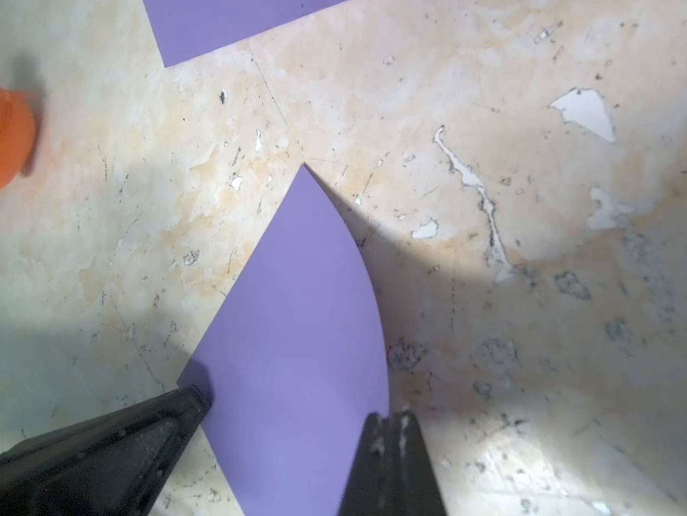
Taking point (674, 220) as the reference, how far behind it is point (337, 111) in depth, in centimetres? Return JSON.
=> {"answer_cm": 6.5}
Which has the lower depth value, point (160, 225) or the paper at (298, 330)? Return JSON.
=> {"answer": "paper at (298, 330)"}
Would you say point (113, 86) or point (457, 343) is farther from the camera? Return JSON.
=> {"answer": "point (113, 86)"}
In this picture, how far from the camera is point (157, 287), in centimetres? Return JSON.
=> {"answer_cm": 24.3}
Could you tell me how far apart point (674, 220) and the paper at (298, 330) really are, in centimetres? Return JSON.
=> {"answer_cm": 14.0}
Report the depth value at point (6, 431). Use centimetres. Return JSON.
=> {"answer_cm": 39.7}
